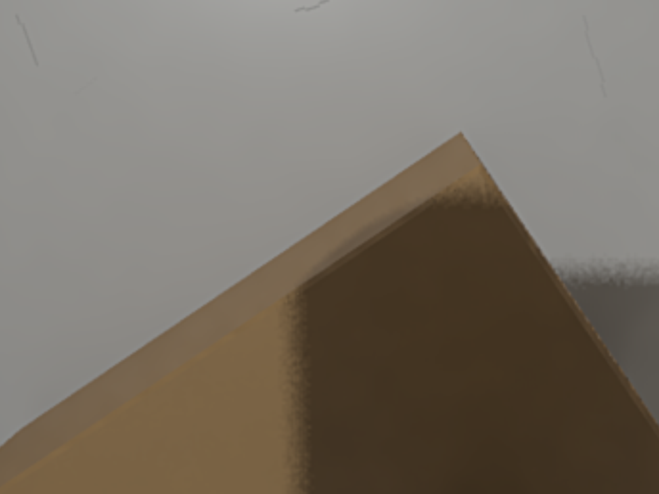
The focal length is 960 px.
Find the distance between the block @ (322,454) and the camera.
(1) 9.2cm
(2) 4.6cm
1
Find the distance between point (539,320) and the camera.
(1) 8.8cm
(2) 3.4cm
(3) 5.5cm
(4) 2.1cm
1
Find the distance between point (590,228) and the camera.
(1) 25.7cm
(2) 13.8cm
2
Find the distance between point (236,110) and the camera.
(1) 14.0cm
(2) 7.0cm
1
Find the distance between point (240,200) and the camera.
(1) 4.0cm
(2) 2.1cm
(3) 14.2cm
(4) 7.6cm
3
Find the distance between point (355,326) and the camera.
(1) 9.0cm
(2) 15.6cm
1
